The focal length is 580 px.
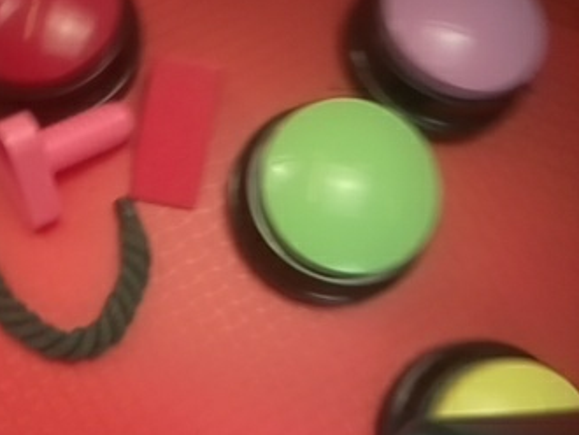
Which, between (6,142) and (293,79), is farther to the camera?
(293,79)

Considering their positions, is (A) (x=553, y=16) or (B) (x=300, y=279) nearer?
(B) (x=300, y=279)

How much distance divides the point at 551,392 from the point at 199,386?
0.455 feet

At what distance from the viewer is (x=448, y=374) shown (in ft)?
0.772

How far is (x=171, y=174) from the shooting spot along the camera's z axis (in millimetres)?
247

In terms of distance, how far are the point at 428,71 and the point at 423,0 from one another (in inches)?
1.19

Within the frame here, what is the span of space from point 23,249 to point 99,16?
0.099m

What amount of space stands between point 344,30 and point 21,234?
0.574 feet

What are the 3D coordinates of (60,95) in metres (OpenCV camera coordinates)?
(-0.091, -0.051, 0.230)

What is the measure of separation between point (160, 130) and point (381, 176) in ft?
0.299

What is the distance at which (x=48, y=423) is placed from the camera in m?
0.215

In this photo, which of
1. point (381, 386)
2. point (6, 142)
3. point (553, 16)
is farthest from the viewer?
point (553, 16)

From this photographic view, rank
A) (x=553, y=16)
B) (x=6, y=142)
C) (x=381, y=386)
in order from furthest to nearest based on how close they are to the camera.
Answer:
(x=553, y=16) → (x=381, y=386) → (x=6, y=142)

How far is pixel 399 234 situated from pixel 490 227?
0.220 ft

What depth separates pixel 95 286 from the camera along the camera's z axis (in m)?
0.233

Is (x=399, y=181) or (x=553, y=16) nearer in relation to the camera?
(x=399, y=181)

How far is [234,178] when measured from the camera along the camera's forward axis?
0.253 metres

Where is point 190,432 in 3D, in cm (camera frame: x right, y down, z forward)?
(-3.9, 8.8, 22.7)

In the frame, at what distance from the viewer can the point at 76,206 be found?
0.240 m

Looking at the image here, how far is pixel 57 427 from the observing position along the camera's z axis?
215 millimetres

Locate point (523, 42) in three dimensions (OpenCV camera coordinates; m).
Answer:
(0.097, -0.073, 0.269)

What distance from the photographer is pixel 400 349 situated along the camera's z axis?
25.8cm

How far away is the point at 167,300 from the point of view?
0.785 ft
